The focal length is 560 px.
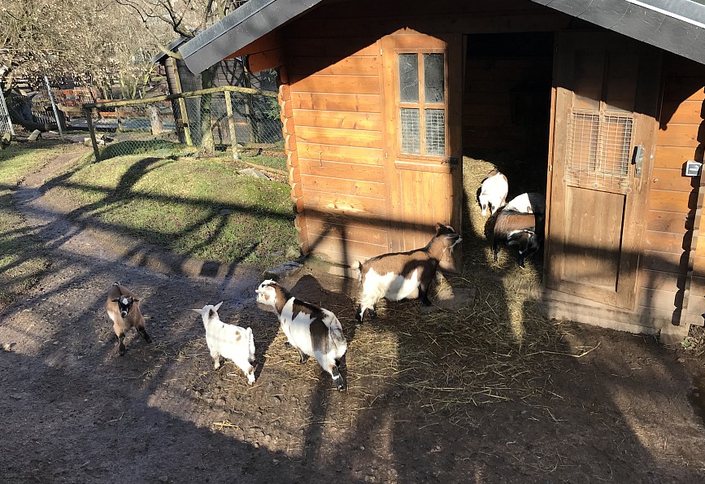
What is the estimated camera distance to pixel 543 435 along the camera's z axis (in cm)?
439

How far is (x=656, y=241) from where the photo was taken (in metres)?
5.16

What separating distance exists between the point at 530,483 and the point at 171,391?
3.25m

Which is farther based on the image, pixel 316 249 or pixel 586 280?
pixel 316 249

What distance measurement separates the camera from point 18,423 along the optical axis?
4.90 meters

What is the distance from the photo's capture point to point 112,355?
597 centimetres

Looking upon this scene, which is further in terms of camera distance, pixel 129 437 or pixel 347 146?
pixel 347 146

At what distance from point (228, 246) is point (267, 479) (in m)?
5.09

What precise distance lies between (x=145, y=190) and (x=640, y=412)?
31.7 ft

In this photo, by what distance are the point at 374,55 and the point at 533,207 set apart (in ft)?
9.14

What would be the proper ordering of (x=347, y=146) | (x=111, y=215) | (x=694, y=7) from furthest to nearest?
(x=111, y=215) > (x=347, y=146) > (x=694, y=7)

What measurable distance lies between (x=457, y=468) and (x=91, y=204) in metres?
9.57

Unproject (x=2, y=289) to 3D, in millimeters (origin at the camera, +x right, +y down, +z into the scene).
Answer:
(-4663, 639, 7576)

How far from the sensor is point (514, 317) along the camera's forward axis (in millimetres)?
5856

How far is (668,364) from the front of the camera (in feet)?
16.8

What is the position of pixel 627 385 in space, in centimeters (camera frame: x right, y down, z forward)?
(241, 126, 492)

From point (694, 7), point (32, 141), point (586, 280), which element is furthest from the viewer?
point (32, 141)

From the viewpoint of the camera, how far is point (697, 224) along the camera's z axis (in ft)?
15.9

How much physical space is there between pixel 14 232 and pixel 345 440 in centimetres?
814

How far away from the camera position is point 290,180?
725 centimetres

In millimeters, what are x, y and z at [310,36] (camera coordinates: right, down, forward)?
(-481, -2345, 6396)

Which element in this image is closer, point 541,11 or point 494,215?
point 541,11

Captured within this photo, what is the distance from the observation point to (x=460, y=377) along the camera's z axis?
16.8ft
